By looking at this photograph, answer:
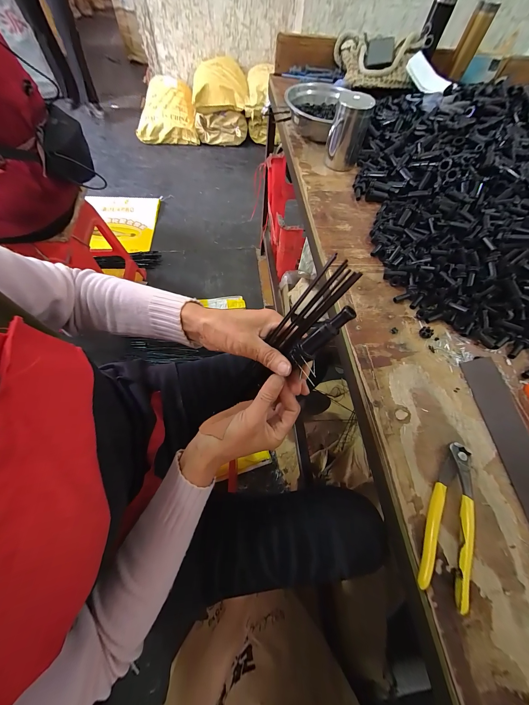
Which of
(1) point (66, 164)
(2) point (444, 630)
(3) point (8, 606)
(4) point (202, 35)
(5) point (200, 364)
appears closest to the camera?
(3) point (8, 606)

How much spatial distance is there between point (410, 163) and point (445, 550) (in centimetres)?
73.6

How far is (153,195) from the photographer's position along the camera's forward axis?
1.581 m

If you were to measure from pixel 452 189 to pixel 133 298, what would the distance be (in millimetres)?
638

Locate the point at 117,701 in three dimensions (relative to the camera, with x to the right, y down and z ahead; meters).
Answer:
(-0.398, 0.945, 0.658)

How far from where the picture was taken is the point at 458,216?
0.462 meters

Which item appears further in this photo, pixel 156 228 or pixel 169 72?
pixel 169 72

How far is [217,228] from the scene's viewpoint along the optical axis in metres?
1.518

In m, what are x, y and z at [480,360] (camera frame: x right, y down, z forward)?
(0.330, 0.013, 0.371)

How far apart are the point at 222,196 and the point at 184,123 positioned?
2.228 ft

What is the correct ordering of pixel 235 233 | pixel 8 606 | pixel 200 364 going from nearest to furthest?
pixel 8 606 < pixel 200 364 < pixel 235 233

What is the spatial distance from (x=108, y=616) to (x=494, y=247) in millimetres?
720

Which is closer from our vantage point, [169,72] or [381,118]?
[381,118]

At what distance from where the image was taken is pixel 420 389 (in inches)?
14.19

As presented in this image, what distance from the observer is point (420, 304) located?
1.389ft

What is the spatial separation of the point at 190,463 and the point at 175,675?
0.828 meters

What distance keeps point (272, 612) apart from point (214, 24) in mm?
3085

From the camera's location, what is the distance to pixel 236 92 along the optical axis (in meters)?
1.601

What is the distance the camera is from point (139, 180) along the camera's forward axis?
163.8 cm

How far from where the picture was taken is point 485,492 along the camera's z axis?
0.992 ft

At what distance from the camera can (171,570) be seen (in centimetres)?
26.6

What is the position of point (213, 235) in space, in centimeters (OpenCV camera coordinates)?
(-31.8, -72.5, 150.0)

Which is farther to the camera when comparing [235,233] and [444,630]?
[235,233]
